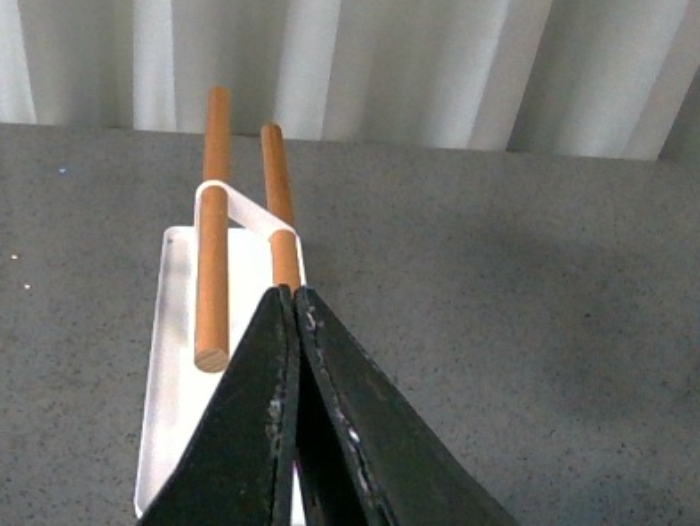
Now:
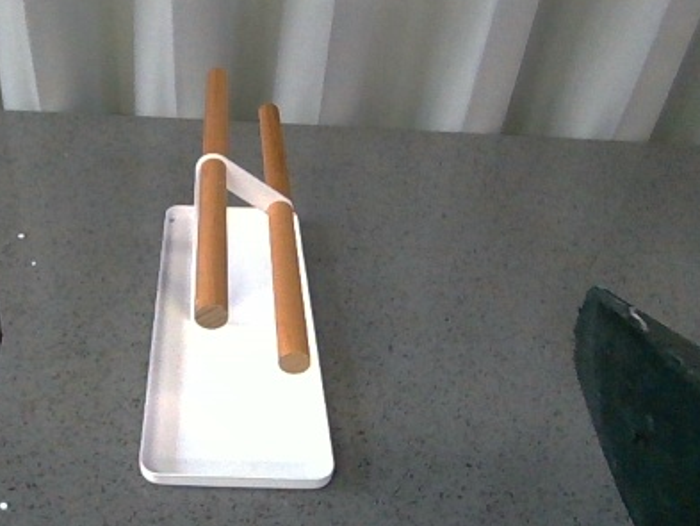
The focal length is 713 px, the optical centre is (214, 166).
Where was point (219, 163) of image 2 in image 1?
[221, 190]
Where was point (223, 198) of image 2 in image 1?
[224, 228]
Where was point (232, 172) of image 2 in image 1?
[233, 199]
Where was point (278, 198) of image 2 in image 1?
[281, 226]
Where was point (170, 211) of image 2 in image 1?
[168, 231]
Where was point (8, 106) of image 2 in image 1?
[3, 118]
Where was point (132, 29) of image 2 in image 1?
[131, 41]
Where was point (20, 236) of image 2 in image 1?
[13, 257]
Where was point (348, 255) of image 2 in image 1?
[351, 279]
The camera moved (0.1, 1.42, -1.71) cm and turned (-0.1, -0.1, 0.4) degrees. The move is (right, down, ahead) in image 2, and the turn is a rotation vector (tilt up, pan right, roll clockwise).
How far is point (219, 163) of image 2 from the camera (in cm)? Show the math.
In image 1: (221, 190)
Lens distortion: small
With the camera's turn undone = (221, 190) rotated by (0.1, 0.1, -0.4) degrees = (222, 189)
Parallax in y = 189 - 163 = 26 px
Pixels from centre = 189 - 166 = 23 px
Depth = (focal length * move down - pixels from centre * move ahead) / parallax = (713 * 1.42 - 23 * (-1.71)) / 26 = (1012.46 - (-39.33)) / 26 = 1051.79 / 26 = 40.5 cm
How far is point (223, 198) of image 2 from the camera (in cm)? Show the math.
In image 1: (224, 228)
Lens distortion: small
With the camera's turn undone = (224, 228) rotated by (0.1, 0.1, -0.4) degrees = (226, 227)
Parallax in y = 227 - 198 = 29 px
Pixels from centre = 227 - 166 = 61 px
Depth = (focal length * move down - pixels from centre * move ahead) / parallax = (713 * 1.42 - 61 * (-1.71)) / 29 = (1012.46 - (-104.31)) / 29 = 1116.77 / 29 = 38.5 cm
